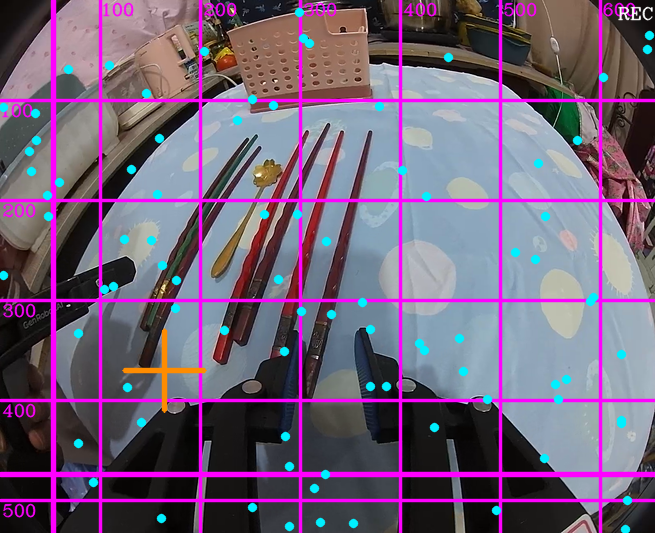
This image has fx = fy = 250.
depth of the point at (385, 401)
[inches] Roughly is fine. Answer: Around 3 inches.
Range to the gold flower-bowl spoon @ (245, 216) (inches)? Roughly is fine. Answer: Around 8 inches.
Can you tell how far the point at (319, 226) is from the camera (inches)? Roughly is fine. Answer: Around 7 inches.
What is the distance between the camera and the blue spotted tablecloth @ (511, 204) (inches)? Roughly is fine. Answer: Around 6 inches.
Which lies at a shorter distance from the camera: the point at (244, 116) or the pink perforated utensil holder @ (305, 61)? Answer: The pink perforated utensil holder @ (305, 61).
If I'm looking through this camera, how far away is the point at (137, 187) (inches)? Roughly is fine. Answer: Around 11 inches.
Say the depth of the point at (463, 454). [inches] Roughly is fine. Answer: Around 2 inches.
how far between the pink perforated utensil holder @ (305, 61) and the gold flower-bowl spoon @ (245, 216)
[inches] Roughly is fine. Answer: Around 10 inches.
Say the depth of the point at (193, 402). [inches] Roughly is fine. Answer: Around 5 inches.
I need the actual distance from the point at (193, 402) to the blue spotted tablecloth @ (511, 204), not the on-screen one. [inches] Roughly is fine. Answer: Around 10 inches.
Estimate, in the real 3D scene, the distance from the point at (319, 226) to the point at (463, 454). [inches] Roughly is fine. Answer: Around 6 inches.
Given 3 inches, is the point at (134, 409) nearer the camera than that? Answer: Nope.
